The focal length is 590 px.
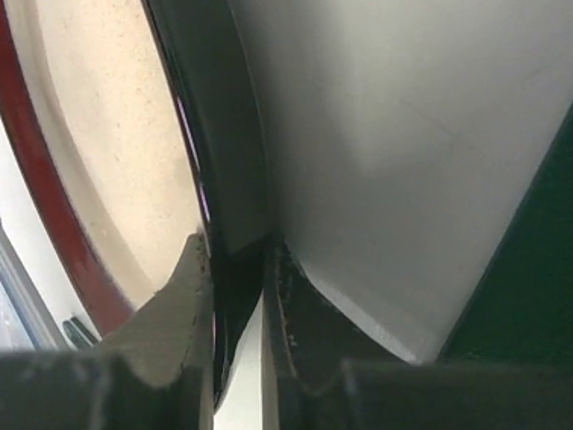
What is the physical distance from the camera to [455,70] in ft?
0.313

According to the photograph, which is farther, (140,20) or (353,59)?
(140,20)

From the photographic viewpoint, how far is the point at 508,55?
0.088 metres

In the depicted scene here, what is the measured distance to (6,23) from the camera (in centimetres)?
23.6

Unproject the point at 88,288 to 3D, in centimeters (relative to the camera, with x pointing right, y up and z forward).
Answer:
(-8.8, -3.2, 26.0)

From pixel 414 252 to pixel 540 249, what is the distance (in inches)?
1.05

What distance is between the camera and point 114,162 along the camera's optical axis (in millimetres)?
218

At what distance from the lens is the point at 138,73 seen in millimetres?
175

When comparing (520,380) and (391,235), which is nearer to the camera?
(520,380)

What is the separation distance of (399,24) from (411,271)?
0.048m

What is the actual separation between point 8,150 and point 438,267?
0.359 m

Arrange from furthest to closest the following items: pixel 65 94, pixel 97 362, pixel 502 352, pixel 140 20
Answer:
pixel 65 94 → pixel 140 20 → pixel 502 352 → pixel 97 362

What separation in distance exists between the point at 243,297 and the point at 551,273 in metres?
0.061

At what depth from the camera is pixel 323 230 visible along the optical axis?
0.136 meters

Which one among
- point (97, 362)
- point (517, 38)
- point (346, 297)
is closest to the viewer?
point (97, 362)

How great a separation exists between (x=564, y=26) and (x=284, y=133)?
0.219ft

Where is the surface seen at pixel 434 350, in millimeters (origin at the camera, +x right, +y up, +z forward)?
(29, -27, 122)

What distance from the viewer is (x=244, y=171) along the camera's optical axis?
0.122m

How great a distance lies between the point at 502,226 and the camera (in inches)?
3.91

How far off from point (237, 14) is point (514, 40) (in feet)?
0.220

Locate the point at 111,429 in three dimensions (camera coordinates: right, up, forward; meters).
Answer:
(-0.010, -0.013, 0.035)

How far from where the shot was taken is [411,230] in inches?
4.56

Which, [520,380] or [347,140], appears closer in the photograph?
[520,380]
